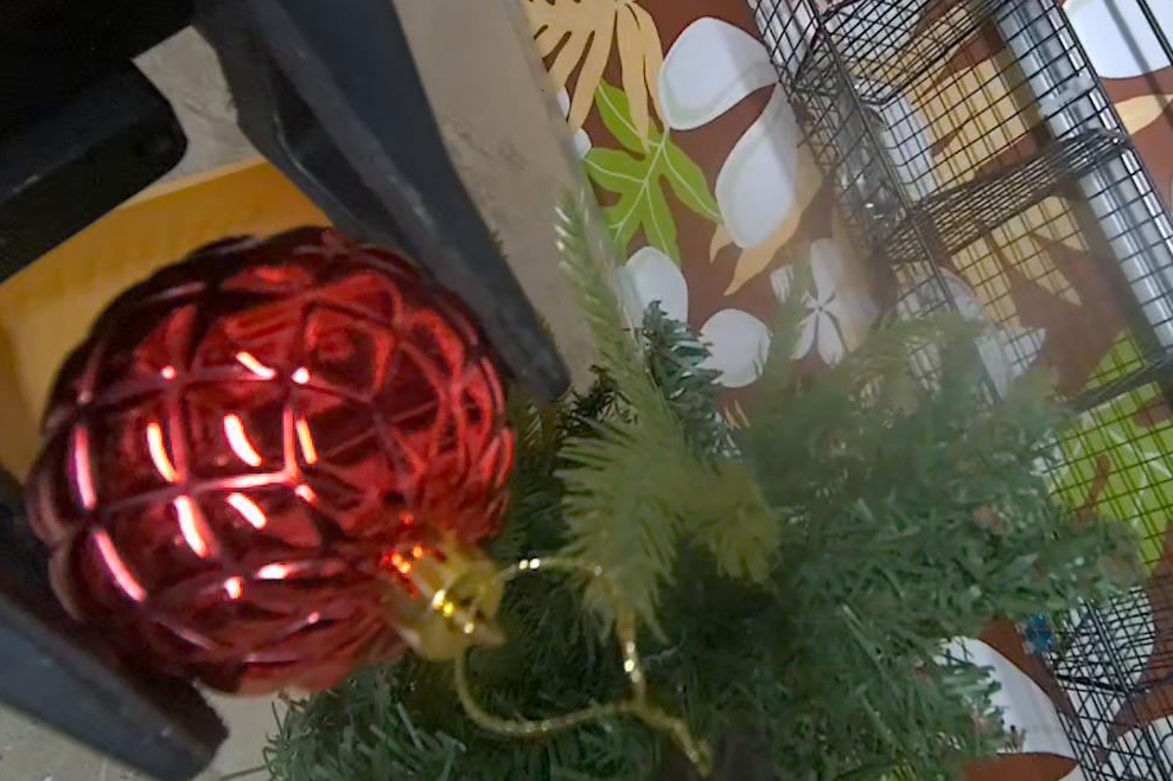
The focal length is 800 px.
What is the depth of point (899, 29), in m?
0.563
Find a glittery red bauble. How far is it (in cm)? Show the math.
Pixel: (276, 430)
Edges: (95, 324), (388, 554)
Size in pixels = √((388 - 95)² + (554 - 324)²) = 372 px
True size ≈ 4.0 cm
Depth = focal length × true size / size in pixels = 800 × 4.0 / 372 = 8.6 cm
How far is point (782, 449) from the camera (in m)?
0.224
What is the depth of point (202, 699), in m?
0.094
